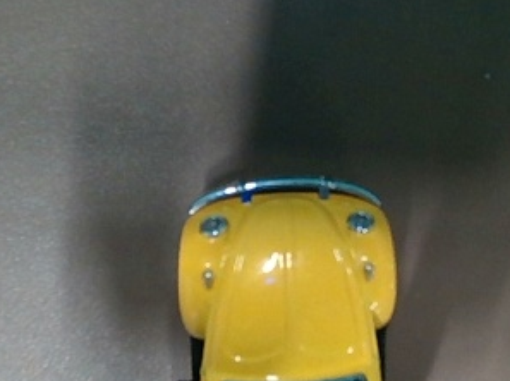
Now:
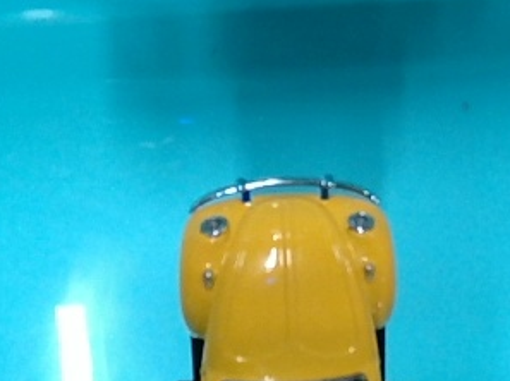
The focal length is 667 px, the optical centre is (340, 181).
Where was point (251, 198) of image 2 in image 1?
moved
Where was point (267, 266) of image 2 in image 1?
moved
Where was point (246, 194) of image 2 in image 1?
moved
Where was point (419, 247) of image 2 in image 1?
out of view
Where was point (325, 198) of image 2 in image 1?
moved
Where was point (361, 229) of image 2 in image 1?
moved
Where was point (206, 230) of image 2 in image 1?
moved
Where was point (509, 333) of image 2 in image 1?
out of view
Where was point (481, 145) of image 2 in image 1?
out of view
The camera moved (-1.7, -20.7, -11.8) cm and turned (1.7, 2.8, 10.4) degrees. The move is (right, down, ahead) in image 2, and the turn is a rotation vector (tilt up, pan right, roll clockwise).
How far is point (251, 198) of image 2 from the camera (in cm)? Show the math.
Match in image 1: it moved, so can't triangulate
Depth ≈ 15.4 cm
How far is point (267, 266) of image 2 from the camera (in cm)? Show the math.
Match in image 1: it moved, so can't triangulate
Depth ≈ 14.1 cm
